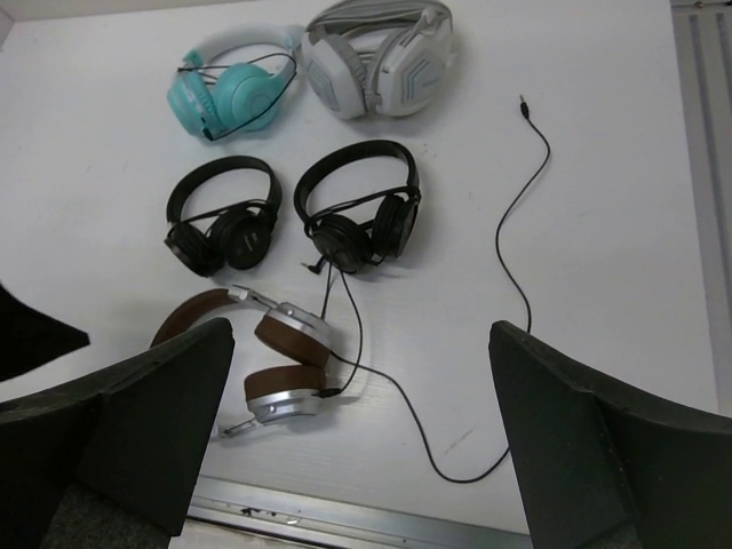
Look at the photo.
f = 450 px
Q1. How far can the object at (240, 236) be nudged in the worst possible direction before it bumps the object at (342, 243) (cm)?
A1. ~2.0 centimetres

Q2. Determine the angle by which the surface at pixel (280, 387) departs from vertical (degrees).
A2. ~87 degrees

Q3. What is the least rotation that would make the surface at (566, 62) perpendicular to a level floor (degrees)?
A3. ~90 degrees

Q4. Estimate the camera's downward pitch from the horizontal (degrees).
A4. ~66 degrees

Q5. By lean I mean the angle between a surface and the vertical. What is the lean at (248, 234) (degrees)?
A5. ~16 degrees

